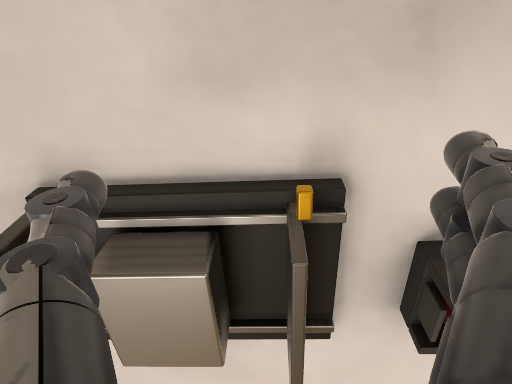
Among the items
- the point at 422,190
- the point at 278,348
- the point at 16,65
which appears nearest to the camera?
the point at 16,65

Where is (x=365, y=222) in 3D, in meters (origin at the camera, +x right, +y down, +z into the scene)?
(0.094, 0.026, 0.272)

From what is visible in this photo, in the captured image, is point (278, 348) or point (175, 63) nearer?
point (175, 63)

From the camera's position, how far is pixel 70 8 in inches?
7.77

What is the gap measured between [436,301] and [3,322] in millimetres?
279

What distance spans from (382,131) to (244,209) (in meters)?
0.117

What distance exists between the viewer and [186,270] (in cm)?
22.0

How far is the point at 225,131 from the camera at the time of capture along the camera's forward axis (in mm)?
235

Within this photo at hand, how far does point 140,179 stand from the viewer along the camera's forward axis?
25.8 cm

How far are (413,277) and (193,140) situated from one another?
22.8 cm

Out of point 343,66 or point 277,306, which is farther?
point 277,306

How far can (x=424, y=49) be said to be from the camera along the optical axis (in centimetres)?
20.2

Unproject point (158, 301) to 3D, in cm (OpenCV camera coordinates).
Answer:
(-7.1, 8.0, 23.1)

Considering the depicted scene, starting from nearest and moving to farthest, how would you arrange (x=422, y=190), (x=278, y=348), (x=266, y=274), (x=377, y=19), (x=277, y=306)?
(x=377, y=19) → (x=422, y=190) → (x=266, y=274) → (x=277, y=306) → (x=278, y=348)

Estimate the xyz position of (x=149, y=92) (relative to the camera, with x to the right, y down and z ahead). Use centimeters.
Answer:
(-7.4, -6.9, 22.2)

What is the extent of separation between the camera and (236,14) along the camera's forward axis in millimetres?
196

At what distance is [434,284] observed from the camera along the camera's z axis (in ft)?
0.899

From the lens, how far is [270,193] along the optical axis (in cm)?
24.0

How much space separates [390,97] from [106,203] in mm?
224

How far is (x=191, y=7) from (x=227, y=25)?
24 millimetres

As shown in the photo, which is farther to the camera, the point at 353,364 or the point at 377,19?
the point at 353,364

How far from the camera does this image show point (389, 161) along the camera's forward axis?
0.243 meters

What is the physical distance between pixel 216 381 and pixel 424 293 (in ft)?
0.925
